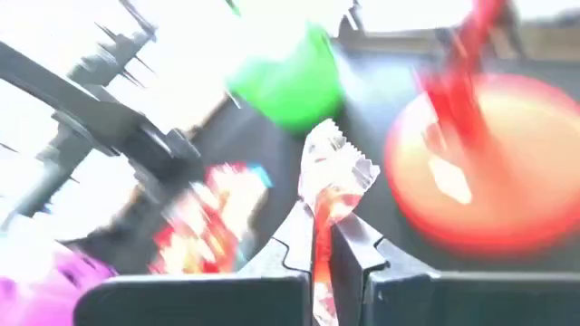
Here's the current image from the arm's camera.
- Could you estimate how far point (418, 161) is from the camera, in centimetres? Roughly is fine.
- Around 26 centimetres.
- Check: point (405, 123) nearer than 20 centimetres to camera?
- No.
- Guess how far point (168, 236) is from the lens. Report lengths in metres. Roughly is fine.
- Around 0.42 metres.
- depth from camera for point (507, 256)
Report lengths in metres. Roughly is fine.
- Around 0.21 metres.
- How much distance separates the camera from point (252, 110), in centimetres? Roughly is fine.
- Around 53 centimetres.
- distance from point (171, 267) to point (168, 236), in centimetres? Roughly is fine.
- Around 7 centimetres.
